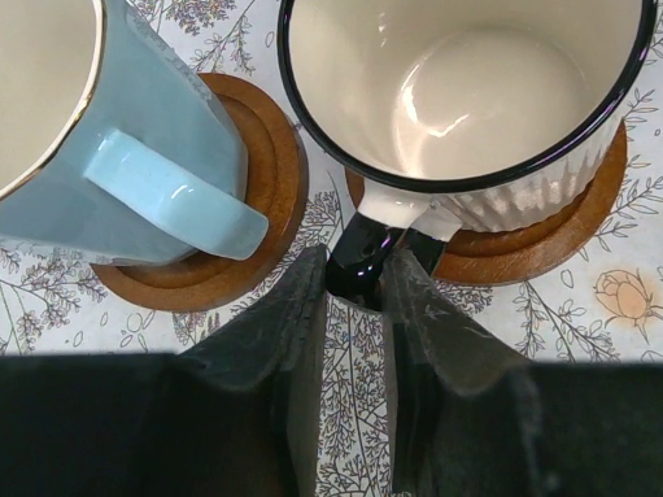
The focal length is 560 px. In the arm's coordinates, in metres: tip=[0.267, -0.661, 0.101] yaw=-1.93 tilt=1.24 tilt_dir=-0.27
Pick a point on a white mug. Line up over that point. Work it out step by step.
White mug: pixel (469, 13)
Going straight down, the gripper lands at: (361, 261)
Error right in the picture ≈ 0.032 m
Error up in the picture ≈ 0.091 m
Picture right, in the arm's axes = (cos(yaw), sin(yaw)) = (cos(-1.93), sin(-1.93)) = (-0.352, -0.936)
Picture up, in the arm's axes = (-sin(yaw), cos(yaw)) = (0.936, -0.352)
Move = error right × picture right + error up × picture up = 0.032 × (-0.352, -0.936) + 0.091 × (0.936, -0.352) = (0.074, -0.062) m
Goal = tip + move = (0.267, -0.661) + (0.074, -0.062) = (0.341, -0.723) m
Length of the move = √(0.074² + (-0.062)²) = 0.097 m
Lined up already (within 0.02 m)? 0.097 ≥ 0.02, so no
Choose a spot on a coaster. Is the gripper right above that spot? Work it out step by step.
Coaster: pixel (502, 257)
Going straight down, the gripper lands at: (361, 261)
Error right in the picture ≈ 0.036 m
Error up in the picture ≈ 0.015 m
Picture right, in the arm's axes = (cos(yaw), sin(yaw)) = (cos(-1.93), sin(-1.93)) = (-0.352, -0.936)
Picture up, in the arm's axes = (-sin(yaw), cos(yaw)) = (0.936, -0.352)
Move = error right × picture right + error up × picture up = 0.036 × (-0.352, -0.936) + 0.015 × (0.936, -0.352) = (0.001, -0.039) m
Goal = tip + move = (0.267, -0.661) + (0.001, -0.039) = (0.268, -0.700) m
Length of the move = √(0.001² + (-0.039)²) = 0.039 m
Lined up (within 0.02 m)? 0.039 ≥ 0.02, so no
